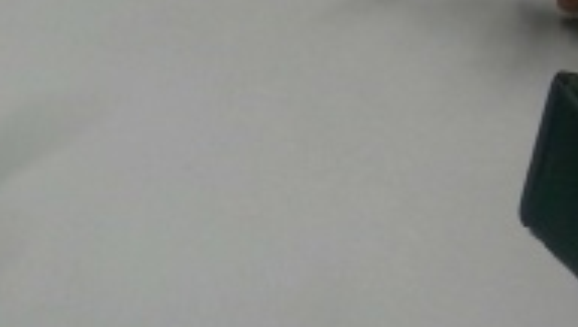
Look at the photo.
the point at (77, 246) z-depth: 20 cm
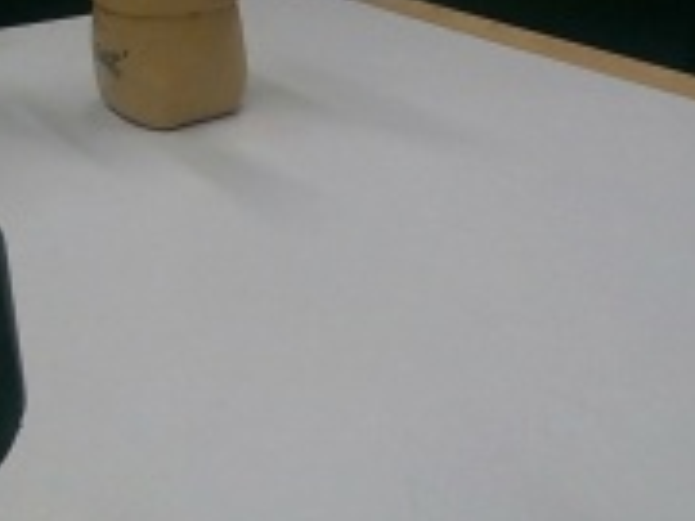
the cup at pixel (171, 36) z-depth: 39 cm
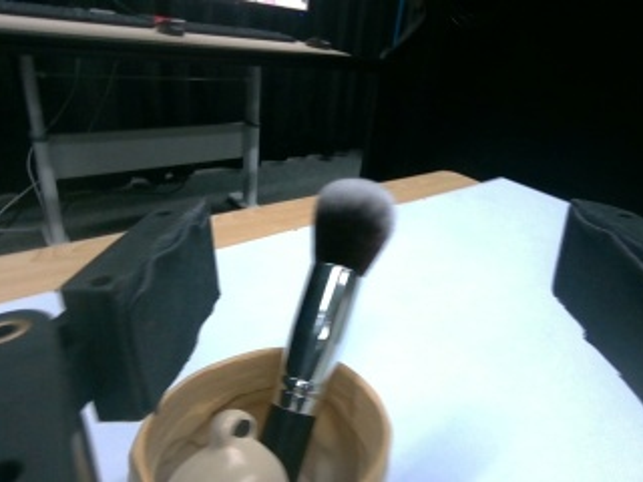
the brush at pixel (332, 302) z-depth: 15 cm
